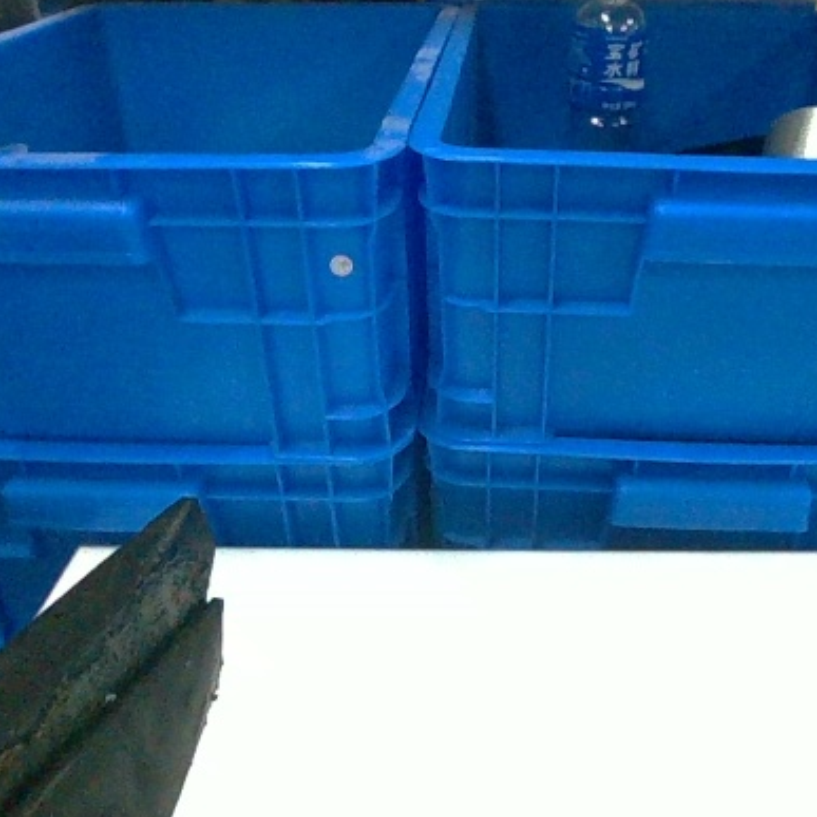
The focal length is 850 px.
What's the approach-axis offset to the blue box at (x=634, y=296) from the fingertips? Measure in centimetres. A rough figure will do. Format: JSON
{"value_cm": 28}
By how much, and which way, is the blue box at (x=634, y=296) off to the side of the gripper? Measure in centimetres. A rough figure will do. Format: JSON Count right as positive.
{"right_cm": 6}
